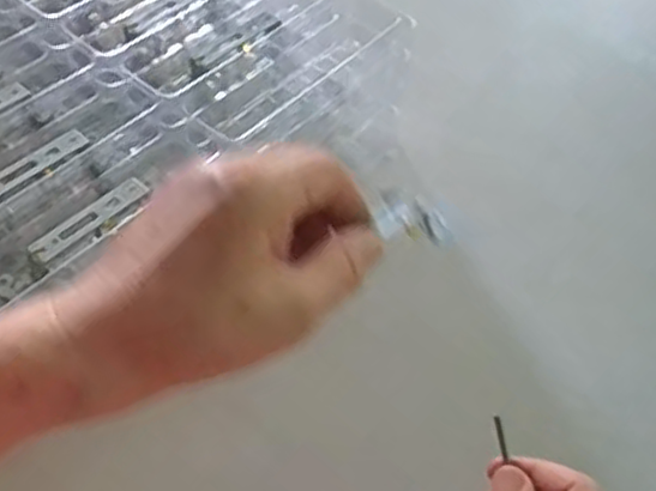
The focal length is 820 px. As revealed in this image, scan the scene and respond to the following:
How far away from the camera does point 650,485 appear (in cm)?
45.0

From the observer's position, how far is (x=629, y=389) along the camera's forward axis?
500 mm

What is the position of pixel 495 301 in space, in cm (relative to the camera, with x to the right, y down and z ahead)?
(11.2, 3.7, 54.2)

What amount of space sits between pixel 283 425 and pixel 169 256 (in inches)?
7.50

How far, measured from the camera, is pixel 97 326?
0.933ft

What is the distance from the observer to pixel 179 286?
11.27 inches

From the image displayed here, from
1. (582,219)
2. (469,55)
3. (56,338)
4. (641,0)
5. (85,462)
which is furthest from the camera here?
(641,0)

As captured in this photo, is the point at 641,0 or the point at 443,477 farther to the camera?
the point at 641,0

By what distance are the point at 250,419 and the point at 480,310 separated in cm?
17.3

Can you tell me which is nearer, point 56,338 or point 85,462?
point 56,338

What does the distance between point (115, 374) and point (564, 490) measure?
8.55 inches

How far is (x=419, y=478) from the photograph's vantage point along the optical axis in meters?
0.440

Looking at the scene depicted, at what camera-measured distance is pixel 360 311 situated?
51.2cm

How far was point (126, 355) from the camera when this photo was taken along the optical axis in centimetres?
28.4

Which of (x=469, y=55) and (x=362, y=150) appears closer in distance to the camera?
(x=362, y=150)

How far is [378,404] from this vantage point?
47.1cm

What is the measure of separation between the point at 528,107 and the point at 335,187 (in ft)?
1.261

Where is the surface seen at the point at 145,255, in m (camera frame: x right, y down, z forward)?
(-0.066, 0.004, 0.298)

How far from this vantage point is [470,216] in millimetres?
585

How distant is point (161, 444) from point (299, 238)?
171mm

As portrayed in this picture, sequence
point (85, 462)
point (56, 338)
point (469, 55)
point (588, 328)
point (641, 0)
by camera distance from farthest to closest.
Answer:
point (641, 0) → point (469, 55) → point (588, 328) → point (85, 462) → point (56, 338)

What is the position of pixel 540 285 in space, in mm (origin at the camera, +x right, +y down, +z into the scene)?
(145, 27, 556)

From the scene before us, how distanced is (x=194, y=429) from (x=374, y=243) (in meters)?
0.165
